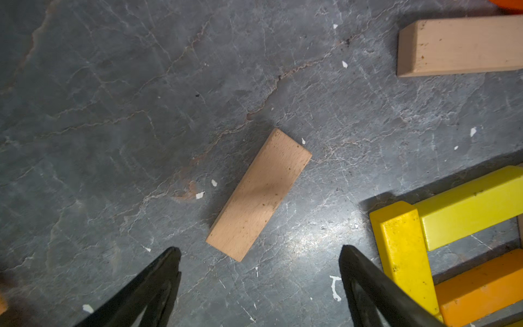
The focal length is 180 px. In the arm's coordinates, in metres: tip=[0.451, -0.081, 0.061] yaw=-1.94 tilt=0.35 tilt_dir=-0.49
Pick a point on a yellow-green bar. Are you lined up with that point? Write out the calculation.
Yellow-green bar: pixel (464, 210)
Going straight down, the gripper lands at: (258, 227)
Error right in the image ≈ 0.149 m
Error up in the image ≈ 0.007 m
Image right, in the arm's axes = (cos(yaw), sin(yaw)) = (cos(-1.94), sin(-1.94)) = (-0.361, -0.933)
Image up, in the arm's axes = (-sin(yaw), cos(yaw)) = (0.933, -0.361)
Move = error right * image right + error up * image up = 0.149 * (-0.361, -0.933) + 0.007 * (0.933, -0.361) = (-0.047, -0.142) m
Target = tip + move = (0.451, -0.081) + (-0.047, -0.142) = (0.404, -0.223) m
Distance to move = sqrt((-0.047)^2 + (-0.142)^2) = 0.150 m
Lined up (within 0.02 m)? 0.150 >= 0.02, so no
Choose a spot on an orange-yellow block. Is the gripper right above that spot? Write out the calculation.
Orange-yellow block: pixel (467, 296)
Going straight down, the gripper lands at: (258, 227)
Error right in the image ≈ 0.165 m
Error up in the image ≈ -0.061 m
Image right, in the arm's axes = (cos(yaw), sin(yaw)) = (cos(-1.94), sin(-1.94)) = (-0.361, -0.933)
Image up, in the arm's axes = (-sin(yaw), cos(yaw)) = (0.933, -0.361)
Move = error right * image right + error up * image up = 0.165 * (-0.361, -0.933) + (-0.061) * (0.933, -0.361) = (-0.116, -0.132) m
Target = tip + move = (0.451, -0.081) + (-0.116, -0.132) = (0.335, -0.213) m
Distance to move = sqrt((-0.116)^2 + (-0.132)^2) = 0.176 m
Lined up (within 0.02 m)? 0.176 >= 0.02, so no
